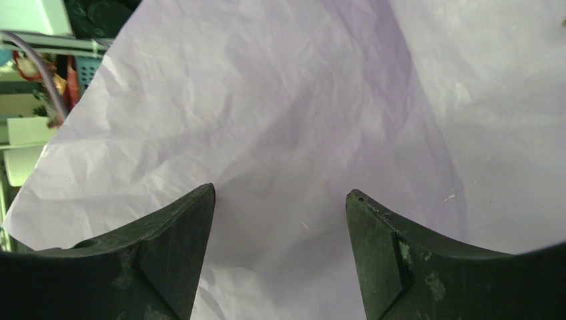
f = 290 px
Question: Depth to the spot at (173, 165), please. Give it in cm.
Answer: 16.7cm.

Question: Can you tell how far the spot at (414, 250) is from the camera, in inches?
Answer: 2.9in.

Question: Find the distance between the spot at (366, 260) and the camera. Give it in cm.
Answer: 11.2cm.

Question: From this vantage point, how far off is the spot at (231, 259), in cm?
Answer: 17.1cm.

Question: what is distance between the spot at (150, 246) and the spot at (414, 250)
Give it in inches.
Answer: 2.8in.

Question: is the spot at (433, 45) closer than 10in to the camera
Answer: Yes.

